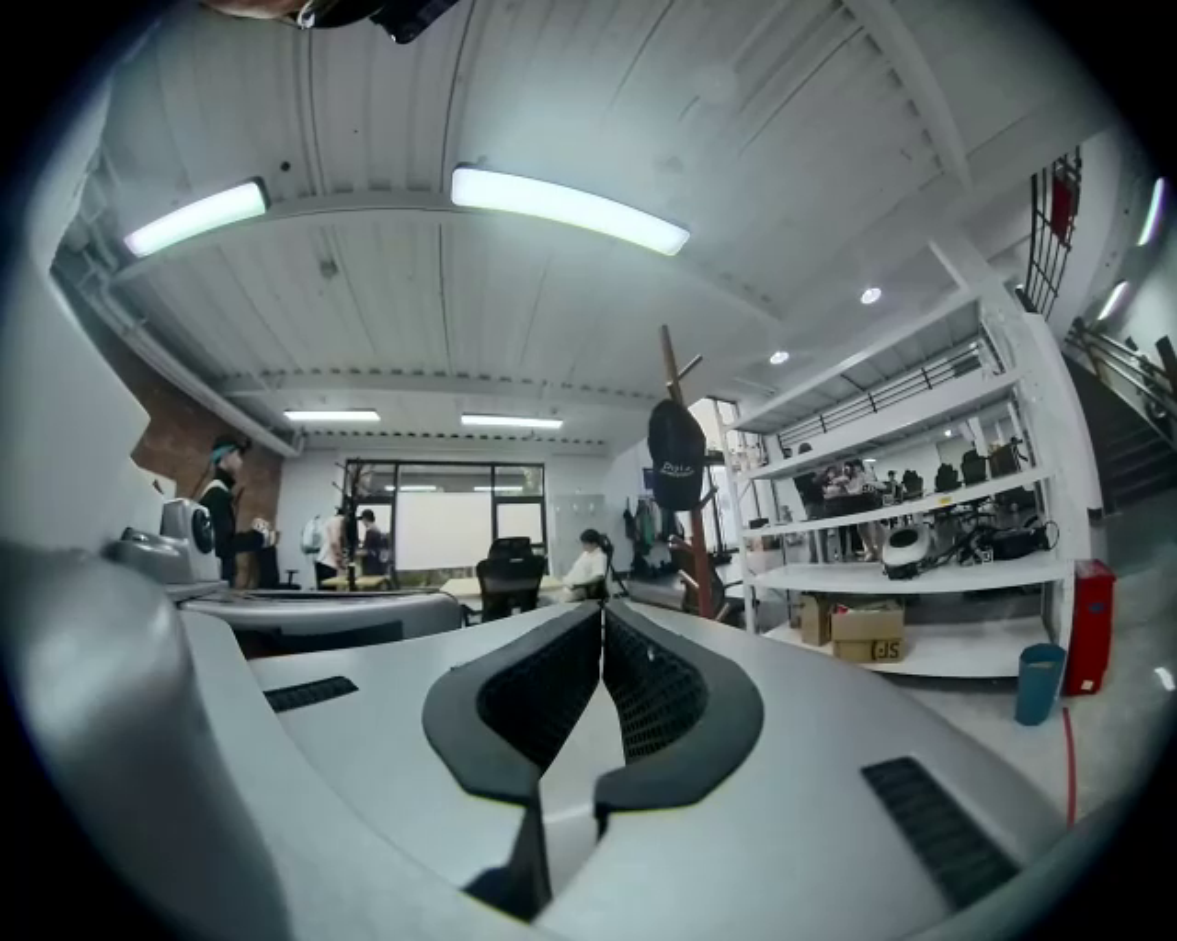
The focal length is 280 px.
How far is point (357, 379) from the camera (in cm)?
223.3
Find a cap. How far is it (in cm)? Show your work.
Position in the image: (675, 436)
Edge pixels: (676, 403), (676, 510)
Apparent size = 510 − 403 = 107 px
Real size ≈ 25.8 cm
Depth = focal length × real size ÷ apparent size = 280 × 25.8 ÷ 107 = 67.5 cm
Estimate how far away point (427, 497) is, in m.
3.967
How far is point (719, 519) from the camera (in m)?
5.468
